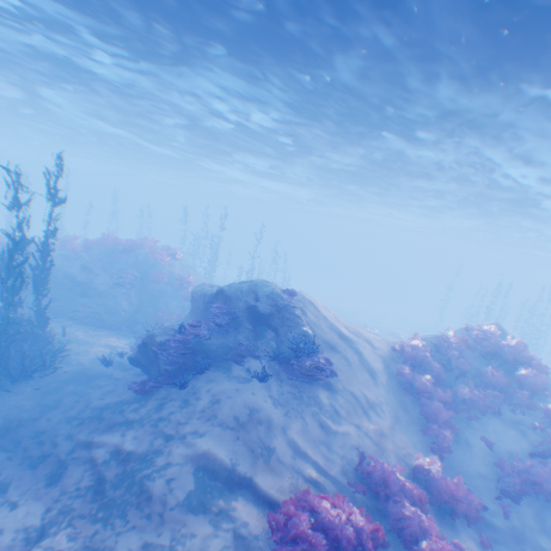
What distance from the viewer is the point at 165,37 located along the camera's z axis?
50.8ft

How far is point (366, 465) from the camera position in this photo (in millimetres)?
9181

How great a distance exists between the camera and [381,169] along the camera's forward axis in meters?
28.1

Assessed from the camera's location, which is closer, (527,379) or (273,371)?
(273,371)

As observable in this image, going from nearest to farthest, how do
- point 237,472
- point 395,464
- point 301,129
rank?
1. point 237,472
2. point 395,464
3. point 301,129

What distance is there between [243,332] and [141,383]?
3355 mm

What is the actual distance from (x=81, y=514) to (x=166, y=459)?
6.21 feet

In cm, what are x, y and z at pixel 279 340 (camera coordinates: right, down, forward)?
(11, 209, 1197)

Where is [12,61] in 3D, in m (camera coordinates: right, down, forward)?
(-14.59, -11.69, 22.38)

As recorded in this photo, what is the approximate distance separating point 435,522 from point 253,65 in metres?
16.8

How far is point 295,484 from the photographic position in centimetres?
830

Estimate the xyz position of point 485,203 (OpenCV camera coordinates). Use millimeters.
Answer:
(16938, -5595, 31811)

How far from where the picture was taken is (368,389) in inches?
472

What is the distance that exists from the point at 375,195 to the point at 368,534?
34.9 meters

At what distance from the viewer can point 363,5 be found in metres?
11.1

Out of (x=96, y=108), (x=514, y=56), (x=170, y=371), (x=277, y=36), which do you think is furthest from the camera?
(x=96, y=108)

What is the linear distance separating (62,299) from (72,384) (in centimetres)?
1000

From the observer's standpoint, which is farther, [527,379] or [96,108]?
[96,108]

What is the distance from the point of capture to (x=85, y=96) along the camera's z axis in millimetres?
26175

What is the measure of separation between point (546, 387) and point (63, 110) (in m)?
36.7

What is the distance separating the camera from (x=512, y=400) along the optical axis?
546 inches

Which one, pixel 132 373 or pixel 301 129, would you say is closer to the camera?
pixel 132 373

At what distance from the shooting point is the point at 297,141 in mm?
25826
